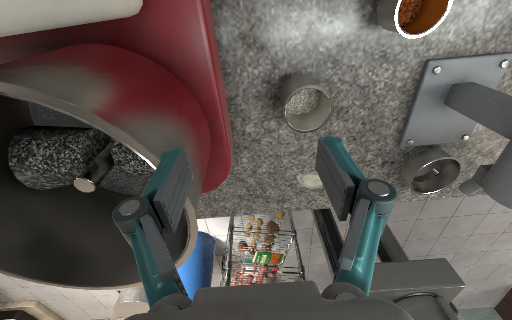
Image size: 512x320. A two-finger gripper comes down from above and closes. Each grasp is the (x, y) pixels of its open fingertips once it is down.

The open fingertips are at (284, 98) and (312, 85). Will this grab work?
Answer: No

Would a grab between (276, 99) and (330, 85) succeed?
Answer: Yes

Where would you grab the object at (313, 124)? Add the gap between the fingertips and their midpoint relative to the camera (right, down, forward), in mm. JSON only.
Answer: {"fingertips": [[277, 108], [322, 80]], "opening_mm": 90, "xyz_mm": [77, -116, 402]}

